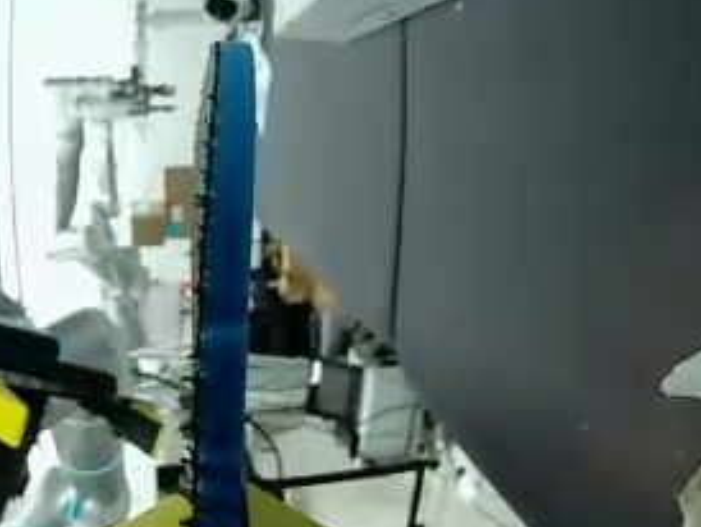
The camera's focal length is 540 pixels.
Tell me how far into the scene point (6, 505) sits, measured from the camera.
=> 4.137 metres.
Which object has the greater depth, point (615, 75) or point (129, 93)?
=> Point (129, 93).
Point (328, 83) or point (622, 500): which one is farther away from the camera?
=> Point (328, 83).
